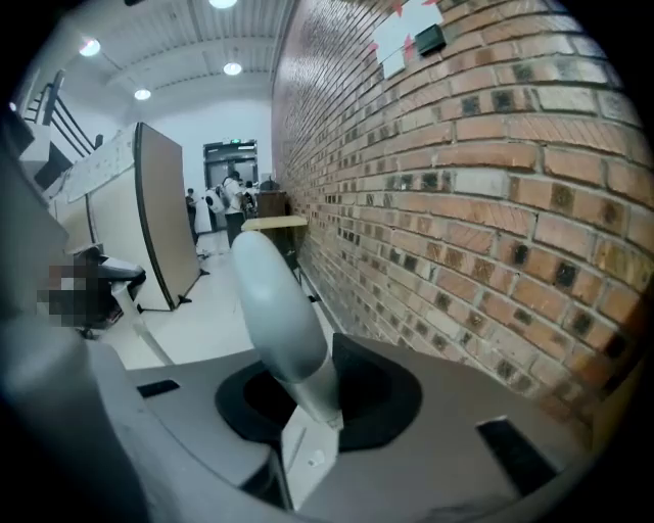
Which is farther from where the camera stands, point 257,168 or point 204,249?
point 257,168

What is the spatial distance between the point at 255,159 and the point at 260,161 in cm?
17.9

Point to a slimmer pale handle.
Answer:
(277, 297)

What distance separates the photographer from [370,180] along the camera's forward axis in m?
0.544

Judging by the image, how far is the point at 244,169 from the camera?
188.64 inches

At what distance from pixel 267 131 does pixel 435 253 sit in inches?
261.51

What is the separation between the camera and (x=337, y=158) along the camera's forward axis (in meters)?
0.739

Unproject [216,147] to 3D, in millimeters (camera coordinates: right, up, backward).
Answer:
(-3803, 4019, -4123)

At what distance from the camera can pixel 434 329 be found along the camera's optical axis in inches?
14.39

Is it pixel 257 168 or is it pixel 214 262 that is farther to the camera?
pixel 257 168

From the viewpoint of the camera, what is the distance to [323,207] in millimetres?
1038

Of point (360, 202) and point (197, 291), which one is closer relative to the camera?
point (360, 202)

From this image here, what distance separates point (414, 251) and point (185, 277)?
7.376 feet

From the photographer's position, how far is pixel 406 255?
449mm

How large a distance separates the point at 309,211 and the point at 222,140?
5840mm

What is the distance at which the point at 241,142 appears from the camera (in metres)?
4.377

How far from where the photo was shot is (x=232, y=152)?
174.18 inches

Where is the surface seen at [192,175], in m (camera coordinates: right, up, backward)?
(-4.683, 3.052, -4.148)
